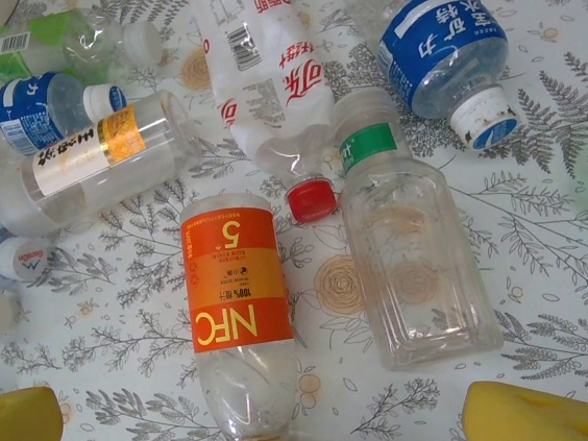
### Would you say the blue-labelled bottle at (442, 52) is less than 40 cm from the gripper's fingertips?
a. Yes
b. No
a

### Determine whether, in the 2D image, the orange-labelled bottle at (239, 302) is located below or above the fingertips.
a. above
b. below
a

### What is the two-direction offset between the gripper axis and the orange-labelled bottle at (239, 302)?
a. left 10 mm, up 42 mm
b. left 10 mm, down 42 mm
b

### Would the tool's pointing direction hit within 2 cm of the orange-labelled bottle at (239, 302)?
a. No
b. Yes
a

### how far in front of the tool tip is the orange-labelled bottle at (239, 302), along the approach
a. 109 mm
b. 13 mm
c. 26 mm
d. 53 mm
a

